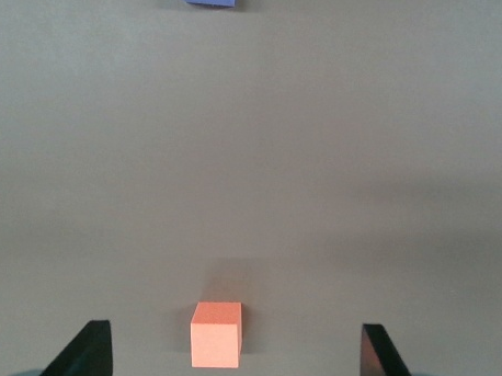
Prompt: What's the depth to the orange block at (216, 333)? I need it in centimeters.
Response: About 54.1 cm.

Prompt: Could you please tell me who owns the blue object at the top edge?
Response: I'm afraid the photo can't show who owns it.

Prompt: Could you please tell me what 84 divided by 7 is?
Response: It is 12.

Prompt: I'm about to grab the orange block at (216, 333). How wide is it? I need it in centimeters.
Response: About 6.4 cm.

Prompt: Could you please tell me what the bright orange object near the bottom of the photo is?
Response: It is a small, plain block shaped like a cube.

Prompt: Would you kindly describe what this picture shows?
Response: A plain grey surface is seen from above, with a coloured block between two dark gripper fingers at the bottom and part of a blue object at the top edge.

